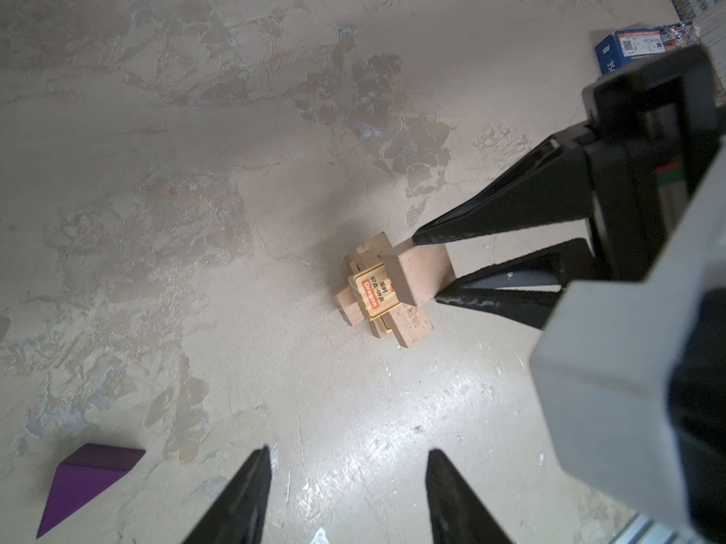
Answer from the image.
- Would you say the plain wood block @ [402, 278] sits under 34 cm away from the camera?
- yes
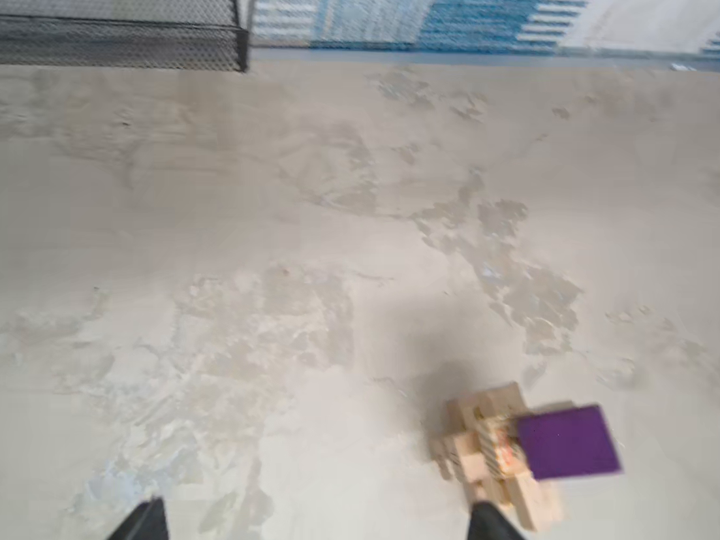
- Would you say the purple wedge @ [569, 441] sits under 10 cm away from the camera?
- no
